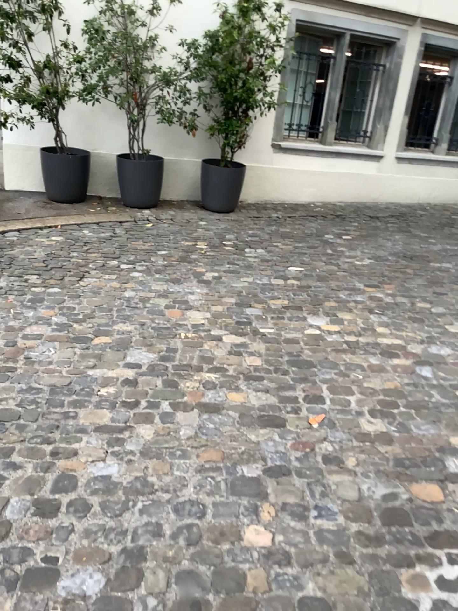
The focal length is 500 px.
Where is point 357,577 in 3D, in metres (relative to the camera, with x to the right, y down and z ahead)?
(0.38, 0.82, 1.48)

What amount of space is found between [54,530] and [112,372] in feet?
3.11

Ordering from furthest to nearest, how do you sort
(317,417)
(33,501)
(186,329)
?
(186,329)
(317,417)
(33,501)

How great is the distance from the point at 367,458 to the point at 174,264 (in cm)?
241

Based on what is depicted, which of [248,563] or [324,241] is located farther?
[324,241]

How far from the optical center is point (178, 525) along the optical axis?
161cm

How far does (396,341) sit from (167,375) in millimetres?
1413

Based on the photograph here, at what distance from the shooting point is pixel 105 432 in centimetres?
202

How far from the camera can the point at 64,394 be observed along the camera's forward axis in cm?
225

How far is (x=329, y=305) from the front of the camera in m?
3.44

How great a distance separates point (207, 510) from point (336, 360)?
1296 millimetres

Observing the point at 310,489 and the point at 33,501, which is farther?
the point at 310,489

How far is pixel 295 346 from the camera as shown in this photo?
9.36ft

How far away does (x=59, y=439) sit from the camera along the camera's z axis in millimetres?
1966

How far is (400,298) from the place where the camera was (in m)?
3.68

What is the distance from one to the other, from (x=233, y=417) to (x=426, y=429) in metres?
0.84

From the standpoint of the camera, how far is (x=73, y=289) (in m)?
3.40

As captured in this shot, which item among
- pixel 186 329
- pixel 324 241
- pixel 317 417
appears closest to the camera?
pixel 317 417

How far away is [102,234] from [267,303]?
6.76 ft

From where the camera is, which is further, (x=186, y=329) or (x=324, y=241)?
(x=324, y=241)

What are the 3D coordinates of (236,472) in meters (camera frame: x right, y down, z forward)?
(0.03, 0.64, 1.85)

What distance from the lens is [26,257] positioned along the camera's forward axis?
395 centimetres

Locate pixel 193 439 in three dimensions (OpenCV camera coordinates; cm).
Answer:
(-14, 56, 202)
